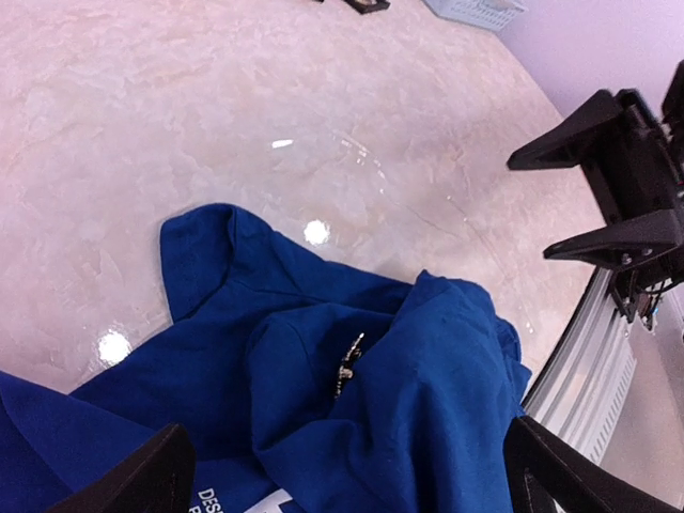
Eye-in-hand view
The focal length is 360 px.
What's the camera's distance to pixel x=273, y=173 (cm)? It's roughly 25.8 centimetres from the lens.
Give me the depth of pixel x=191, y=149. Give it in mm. Depth: 236 millimetres.
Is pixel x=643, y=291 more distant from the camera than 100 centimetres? no
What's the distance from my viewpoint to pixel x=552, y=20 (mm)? About 537 millimetres.
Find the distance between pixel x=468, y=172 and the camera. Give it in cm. About 35.7 centimetres.
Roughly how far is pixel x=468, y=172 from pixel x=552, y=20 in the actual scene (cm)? roughly 48.5 centimetres
